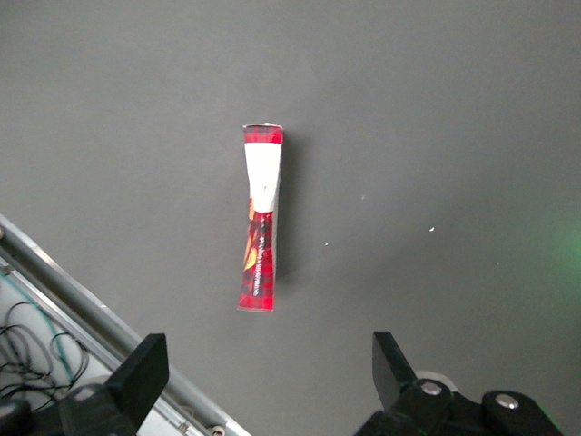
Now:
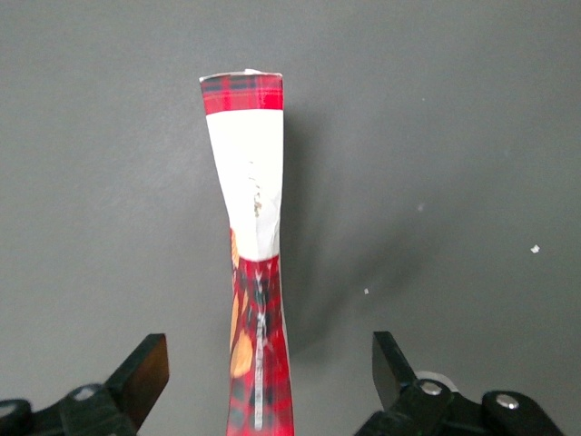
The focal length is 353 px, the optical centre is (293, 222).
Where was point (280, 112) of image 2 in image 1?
[280, 144]
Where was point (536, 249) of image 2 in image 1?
[432, 229]
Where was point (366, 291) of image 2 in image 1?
[326, 243]
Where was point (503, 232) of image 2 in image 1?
[412, 216]
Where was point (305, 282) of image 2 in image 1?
[290, 234]
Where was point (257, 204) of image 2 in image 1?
[265, 186]
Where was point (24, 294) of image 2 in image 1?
[129, 225]
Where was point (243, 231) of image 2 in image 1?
[257, 198]
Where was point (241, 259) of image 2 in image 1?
[254, 212]
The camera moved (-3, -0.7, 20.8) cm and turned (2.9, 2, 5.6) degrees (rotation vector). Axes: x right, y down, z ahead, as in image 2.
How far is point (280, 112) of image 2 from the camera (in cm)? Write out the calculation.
Same point in image 1: (280, 144)
Lens distortion: small
Corrected for the turn = (280, 144) rotated by (-2.9, -2, -5.6) degrees = (261, 165)
Parallax in y = 165 - 112 = 53 px
Pixels from centre = 165 - 222 = -57 px
Depth = (focal length * move down - pixels from centre * move ahead) / parallax = (353 * (-0.7) - (-57) * 20.8) / 53 = (-247.1 - (-1185.6)) / 53 = 938.5 / 53 = 17.7 cm
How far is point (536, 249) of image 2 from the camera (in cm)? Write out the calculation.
Same point in image 1: (432, 229)
Lens distortion: small
Corrected for the turn = (432, 229) rotated by (-2.9, -2, -5.6) degrees = (419, 234)
Parallax in x = 419 - 536 = -117 px
Pixels from centre = 419 - 293 = 126 px
Depth = (focal length * move right - pixels from centre * move ahead) / parallax = (353 * (-3) - 126 * 20.8) / (-117) = (-1059 - 2620.8) / (-117) = -3679.8 / (-117) = 31.5 cm
